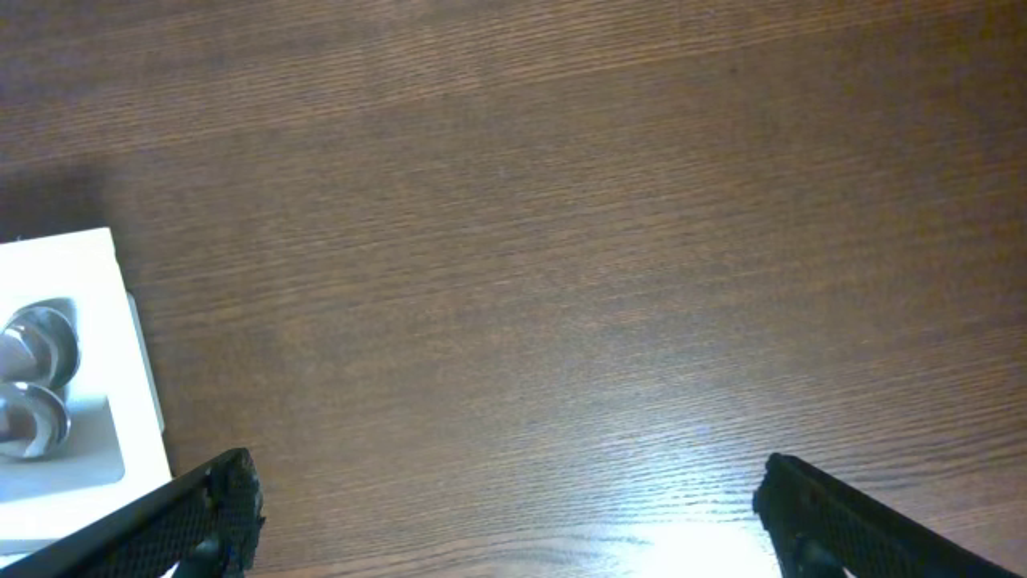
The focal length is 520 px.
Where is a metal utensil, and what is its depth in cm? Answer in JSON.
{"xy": [34, 411], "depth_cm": 24.9}
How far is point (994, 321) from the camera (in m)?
0.306
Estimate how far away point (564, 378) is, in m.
0.297
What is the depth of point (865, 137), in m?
0.299
